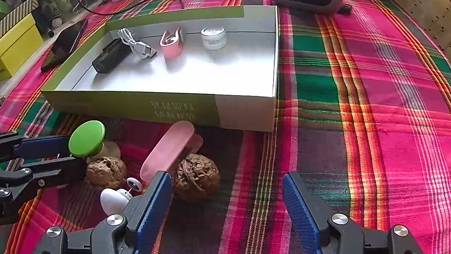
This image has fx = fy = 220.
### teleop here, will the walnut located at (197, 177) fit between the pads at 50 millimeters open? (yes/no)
Yes

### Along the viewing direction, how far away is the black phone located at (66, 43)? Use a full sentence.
From the viewpoint of this photo, the black phone located at (66, 43) is 326 millimeters away.

